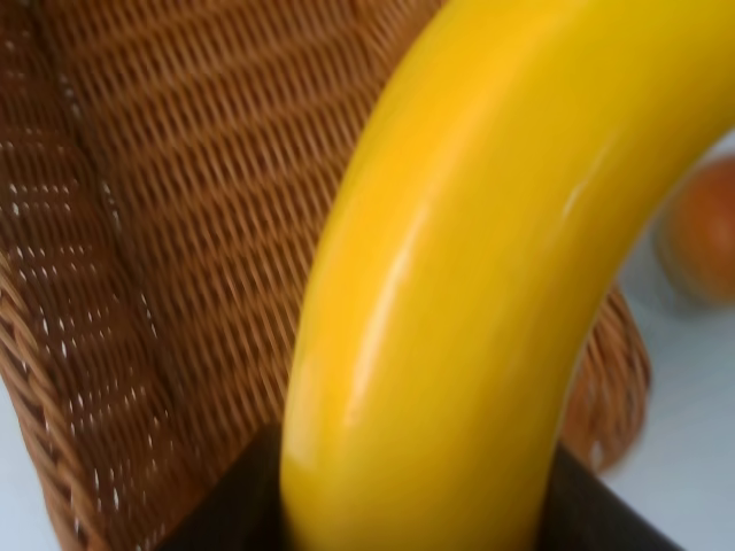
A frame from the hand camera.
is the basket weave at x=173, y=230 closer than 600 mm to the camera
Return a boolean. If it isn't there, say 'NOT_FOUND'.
True
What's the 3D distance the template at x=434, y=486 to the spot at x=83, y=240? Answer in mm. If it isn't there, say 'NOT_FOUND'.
NOT_FOUND
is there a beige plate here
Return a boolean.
False
